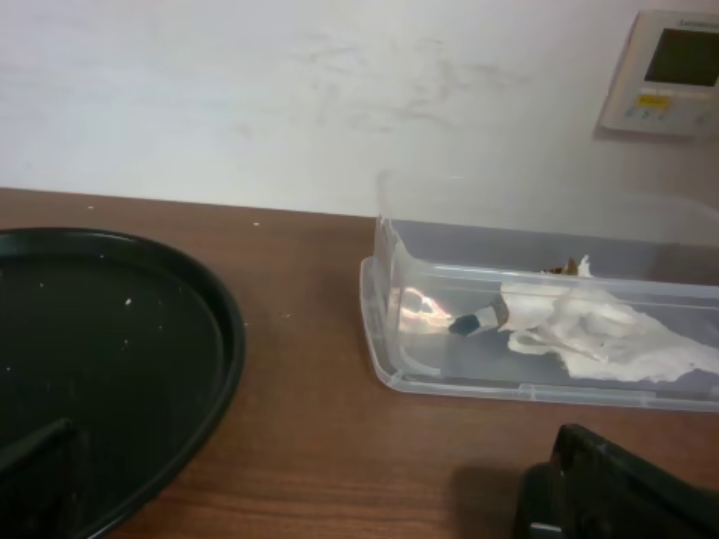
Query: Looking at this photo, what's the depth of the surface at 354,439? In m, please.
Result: 0.315m
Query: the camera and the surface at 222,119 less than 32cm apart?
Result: no
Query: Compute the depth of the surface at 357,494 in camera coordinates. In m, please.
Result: 0.279m
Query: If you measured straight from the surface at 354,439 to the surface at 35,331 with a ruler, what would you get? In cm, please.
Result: 25.5cm
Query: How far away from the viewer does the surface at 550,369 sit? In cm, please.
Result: 38.2cm
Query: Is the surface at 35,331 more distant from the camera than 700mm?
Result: no
